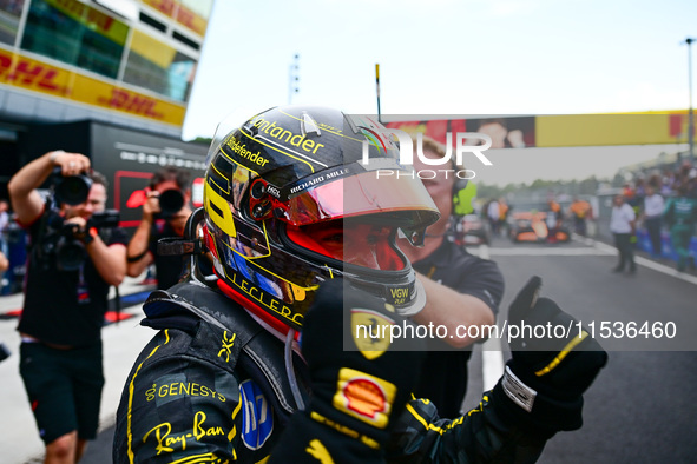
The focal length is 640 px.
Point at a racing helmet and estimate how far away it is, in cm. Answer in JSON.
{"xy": [304, 201], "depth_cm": 93.3}
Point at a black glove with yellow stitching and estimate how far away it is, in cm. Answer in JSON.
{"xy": [546, 363], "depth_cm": 85.2}
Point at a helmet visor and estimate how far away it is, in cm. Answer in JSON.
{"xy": [365, 200], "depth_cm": 92.7}
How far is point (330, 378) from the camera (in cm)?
71.7
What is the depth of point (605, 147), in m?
1.09
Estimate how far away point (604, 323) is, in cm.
109.5
